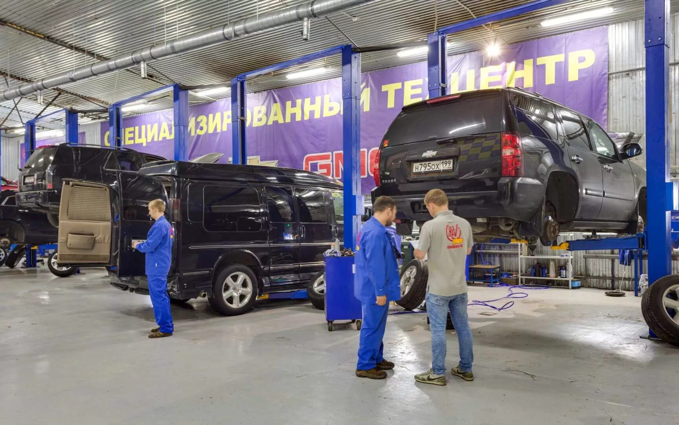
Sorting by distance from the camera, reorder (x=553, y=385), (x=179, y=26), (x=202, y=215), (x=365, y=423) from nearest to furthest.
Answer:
(x=365, y=423)
(x=553, y=385)
(x=202, y=215)
(x=179, y=26)

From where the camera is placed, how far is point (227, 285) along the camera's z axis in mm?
6602

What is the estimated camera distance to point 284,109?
1344cm

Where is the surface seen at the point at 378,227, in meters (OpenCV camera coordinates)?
(0.31, 0.12, 3.92)

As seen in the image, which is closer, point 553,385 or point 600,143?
point 553,385

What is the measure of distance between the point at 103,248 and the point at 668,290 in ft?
26.5

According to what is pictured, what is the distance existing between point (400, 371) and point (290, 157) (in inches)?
383

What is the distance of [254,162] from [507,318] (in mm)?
8990

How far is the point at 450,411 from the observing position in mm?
3146

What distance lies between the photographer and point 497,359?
4387mm

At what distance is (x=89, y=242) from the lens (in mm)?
8281

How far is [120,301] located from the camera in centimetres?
808

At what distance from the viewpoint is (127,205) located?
21.3 feet

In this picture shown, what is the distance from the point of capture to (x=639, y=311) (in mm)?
6934

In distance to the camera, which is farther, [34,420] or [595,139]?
[595,139]

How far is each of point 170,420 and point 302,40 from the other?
9.54m

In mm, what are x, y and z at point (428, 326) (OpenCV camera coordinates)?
(1070, 1362, 5934)

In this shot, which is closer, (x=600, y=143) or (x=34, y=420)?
(x=34, y=420)

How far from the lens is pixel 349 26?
33.6 ft

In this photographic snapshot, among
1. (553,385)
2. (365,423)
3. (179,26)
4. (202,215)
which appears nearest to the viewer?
(365,423)

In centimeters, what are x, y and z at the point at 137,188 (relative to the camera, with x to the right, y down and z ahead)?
(-269, -32, 661)

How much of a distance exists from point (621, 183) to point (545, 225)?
195cm

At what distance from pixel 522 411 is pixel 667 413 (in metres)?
0.89
